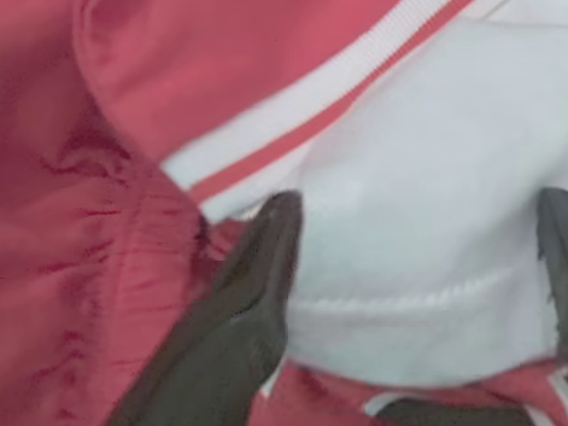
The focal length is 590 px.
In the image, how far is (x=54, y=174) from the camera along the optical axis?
0.477ft

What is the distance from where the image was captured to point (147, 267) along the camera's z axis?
150mm

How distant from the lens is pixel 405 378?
0.355ft

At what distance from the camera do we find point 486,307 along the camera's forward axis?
0.330ft

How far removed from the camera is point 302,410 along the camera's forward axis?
12.7 cm

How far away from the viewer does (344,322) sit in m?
0.10

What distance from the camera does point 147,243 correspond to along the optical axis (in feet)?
0.49

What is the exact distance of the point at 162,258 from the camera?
150mm
